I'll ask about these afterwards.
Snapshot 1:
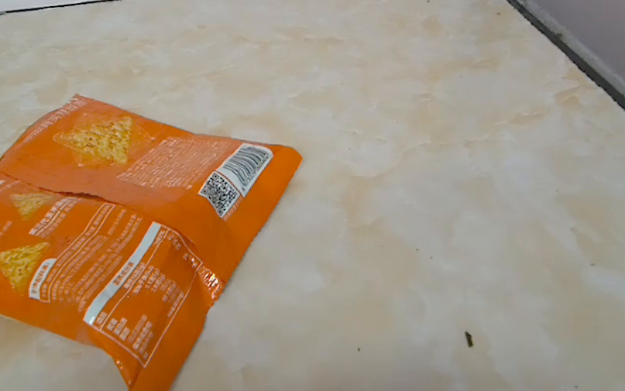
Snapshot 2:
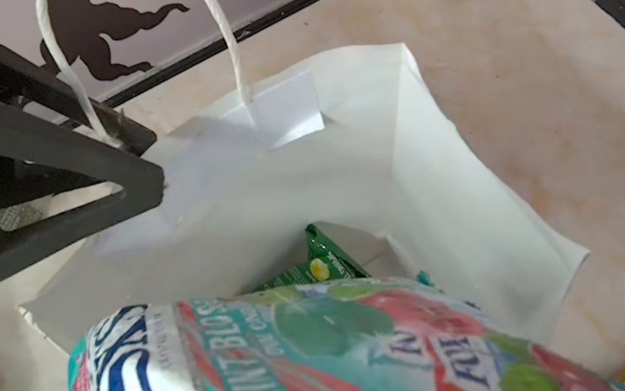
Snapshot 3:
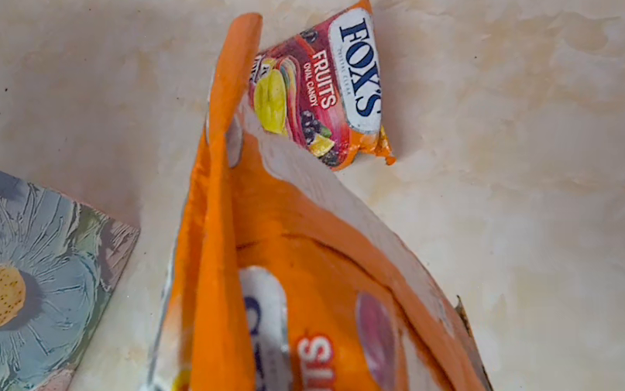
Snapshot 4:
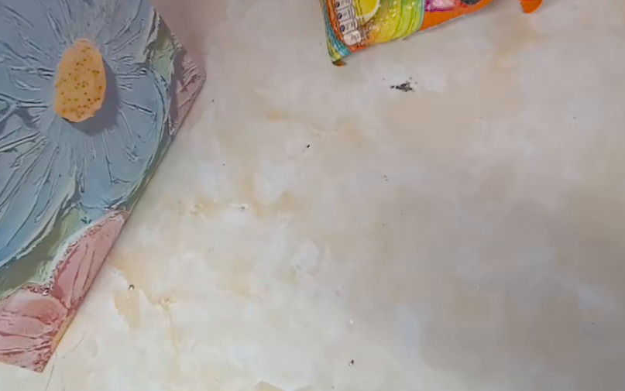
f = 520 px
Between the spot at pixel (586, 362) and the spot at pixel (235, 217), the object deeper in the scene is the spot at pixel (235, 217).
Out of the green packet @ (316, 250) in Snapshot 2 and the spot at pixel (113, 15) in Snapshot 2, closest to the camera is the green packet @ (316, 250) in Snapshot 2.
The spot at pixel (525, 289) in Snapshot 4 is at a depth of 280 millimeters.
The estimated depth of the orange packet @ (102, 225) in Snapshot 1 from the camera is 205 millimeters.
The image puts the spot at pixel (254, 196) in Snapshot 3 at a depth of 95 millimeters.
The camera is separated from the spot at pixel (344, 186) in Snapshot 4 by 315 millimeters.
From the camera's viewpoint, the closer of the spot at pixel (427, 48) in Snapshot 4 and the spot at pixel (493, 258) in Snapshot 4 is the spot at pixel (493, 258) in Snapshot 4.
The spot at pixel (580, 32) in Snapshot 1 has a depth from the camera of 407 millimeters.
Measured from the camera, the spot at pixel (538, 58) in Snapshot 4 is 323 millimeters away.
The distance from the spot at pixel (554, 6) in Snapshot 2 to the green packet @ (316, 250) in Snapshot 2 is 396 millimeters.
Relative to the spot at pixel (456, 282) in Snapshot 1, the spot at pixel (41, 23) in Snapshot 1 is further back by 136 millimeters.
